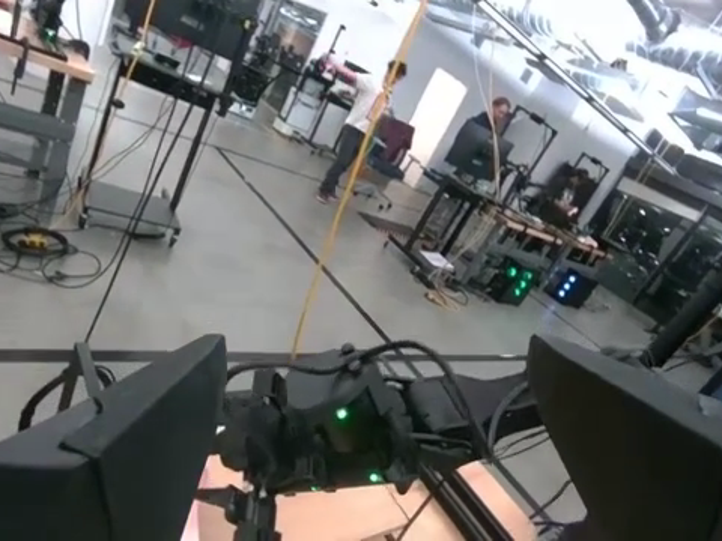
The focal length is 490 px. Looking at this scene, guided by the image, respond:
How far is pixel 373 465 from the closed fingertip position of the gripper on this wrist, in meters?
0.33

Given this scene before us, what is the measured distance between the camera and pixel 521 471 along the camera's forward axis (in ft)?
8.72

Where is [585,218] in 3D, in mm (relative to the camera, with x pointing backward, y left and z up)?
(-5387, -2437, 561)

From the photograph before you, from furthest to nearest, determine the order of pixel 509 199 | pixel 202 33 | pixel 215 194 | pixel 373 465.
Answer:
pixel 509 199 → pixel 215 194 → pixel 202 33 → pixel 373 465

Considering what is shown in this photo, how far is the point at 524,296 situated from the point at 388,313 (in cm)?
216.7

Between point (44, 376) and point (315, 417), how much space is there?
1.70 meters

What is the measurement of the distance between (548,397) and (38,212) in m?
2.91

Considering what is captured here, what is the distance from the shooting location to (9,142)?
237.5 centimetres

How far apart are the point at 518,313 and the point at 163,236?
11.944 feet

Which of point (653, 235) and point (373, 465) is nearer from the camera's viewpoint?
point (373, 465)

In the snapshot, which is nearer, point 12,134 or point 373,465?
point 373,465

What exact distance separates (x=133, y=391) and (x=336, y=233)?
4.55 metres

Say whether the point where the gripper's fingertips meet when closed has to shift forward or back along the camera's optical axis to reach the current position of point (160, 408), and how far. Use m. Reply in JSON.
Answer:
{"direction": "back", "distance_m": 0.036}

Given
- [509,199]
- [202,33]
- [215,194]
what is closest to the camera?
[202,33]

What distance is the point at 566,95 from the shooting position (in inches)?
200.52

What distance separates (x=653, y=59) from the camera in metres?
4.01

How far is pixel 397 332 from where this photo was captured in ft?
10.98

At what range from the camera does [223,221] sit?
357.5cm

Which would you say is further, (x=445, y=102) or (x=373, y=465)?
(x=445, y=102)

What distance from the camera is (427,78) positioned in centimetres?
542.1

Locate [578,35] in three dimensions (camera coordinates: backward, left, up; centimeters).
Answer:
(-438.1, -191.9, 208.1)

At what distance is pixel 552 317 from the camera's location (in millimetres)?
5227

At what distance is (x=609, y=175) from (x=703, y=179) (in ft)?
2.86

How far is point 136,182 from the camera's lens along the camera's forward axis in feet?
10.32

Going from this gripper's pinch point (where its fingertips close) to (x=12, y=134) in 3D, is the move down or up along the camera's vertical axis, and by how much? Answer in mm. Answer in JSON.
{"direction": "up", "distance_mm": 712}

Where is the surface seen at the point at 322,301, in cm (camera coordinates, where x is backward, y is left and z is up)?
(-327.8, 26.1, -20.9)

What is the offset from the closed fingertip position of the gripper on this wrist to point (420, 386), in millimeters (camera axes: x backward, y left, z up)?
(-326, -47, -84)
